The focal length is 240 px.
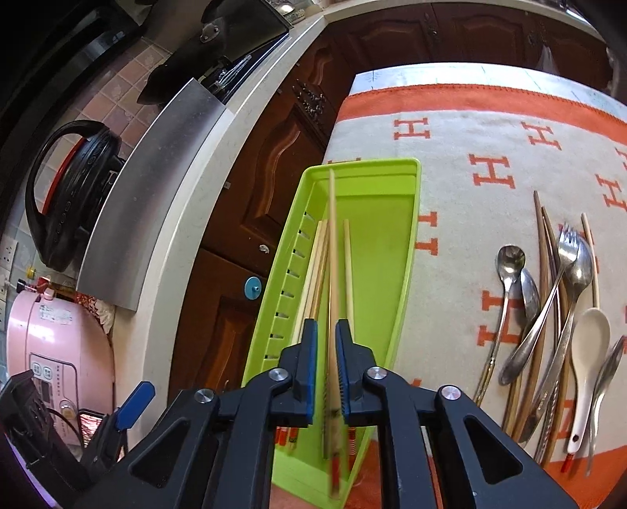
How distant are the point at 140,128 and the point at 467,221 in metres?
0.939

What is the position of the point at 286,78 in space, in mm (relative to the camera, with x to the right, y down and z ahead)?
(-78, -397, 378)

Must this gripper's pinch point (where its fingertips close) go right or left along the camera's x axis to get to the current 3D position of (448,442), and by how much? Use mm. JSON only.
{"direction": "right", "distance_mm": 35}

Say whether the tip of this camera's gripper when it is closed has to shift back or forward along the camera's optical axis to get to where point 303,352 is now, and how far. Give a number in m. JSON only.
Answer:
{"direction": "back", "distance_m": 0.035}

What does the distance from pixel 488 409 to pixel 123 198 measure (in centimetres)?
42.5

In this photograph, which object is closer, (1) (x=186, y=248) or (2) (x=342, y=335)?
(2) (x=342, y=335)

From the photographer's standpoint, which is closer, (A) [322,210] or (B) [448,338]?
(B) [448,338]

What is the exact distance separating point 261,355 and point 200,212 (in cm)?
18.2

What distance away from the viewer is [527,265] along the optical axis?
15.0cm

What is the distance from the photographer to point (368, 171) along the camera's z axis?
0.211 meters

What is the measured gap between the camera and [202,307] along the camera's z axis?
0.950 ft

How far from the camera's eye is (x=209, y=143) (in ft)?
0.930

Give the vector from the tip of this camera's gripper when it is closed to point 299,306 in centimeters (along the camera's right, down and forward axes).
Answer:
(-2.5, 0.0, 10.2)

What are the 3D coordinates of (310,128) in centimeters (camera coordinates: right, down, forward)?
(-3.1, -31.8, 47.7)

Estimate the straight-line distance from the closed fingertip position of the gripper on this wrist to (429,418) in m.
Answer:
0.075

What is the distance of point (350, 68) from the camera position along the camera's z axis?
63.8 cm

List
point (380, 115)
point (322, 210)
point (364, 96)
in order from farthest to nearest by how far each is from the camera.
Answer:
point (364, 96), point (380, 115), point (322, 210)

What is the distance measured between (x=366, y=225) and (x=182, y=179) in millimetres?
258

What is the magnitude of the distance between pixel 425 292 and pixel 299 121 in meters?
0.444

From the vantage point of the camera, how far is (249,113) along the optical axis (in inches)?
11.74

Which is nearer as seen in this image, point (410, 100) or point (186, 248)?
point (186, 248)

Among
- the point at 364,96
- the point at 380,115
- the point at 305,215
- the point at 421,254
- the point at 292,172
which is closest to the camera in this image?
the point at 421,254

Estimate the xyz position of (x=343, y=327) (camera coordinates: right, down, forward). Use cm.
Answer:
(0.9, 2.8, 11.1)

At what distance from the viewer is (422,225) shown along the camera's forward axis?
20.8 centimetres

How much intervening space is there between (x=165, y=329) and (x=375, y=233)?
24.8cm

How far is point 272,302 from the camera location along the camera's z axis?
209 millimetres

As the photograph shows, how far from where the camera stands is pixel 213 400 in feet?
0.211
